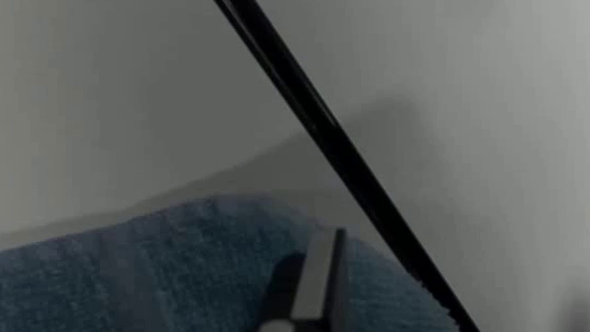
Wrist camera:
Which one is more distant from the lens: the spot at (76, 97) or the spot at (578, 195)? The spot at (578, 195).
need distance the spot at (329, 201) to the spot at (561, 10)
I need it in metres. 0.094m.
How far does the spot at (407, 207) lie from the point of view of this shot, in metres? 0.215m.
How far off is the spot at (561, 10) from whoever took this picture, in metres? 0.219m.
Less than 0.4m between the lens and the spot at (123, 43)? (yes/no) Yes.
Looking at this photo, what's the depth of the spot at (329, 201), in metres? 0.210m.
